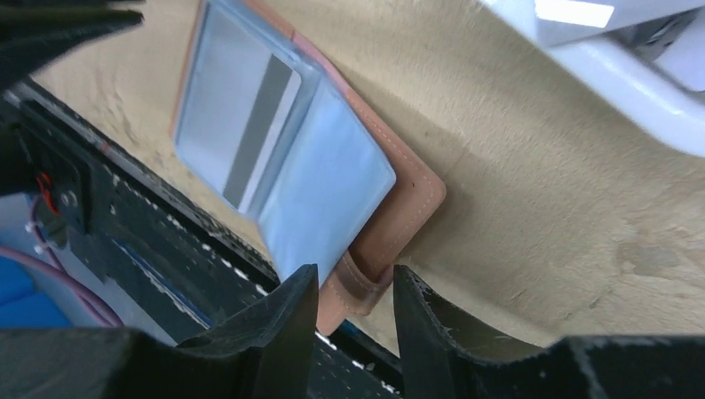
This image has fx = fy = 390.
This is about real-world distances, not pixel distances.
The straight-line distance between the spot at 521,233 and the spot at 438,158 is 4.2 centimeters.
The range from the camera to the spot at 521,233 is 14.0 centimeters.
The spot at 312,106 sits 16.9 centimeters from the camera.
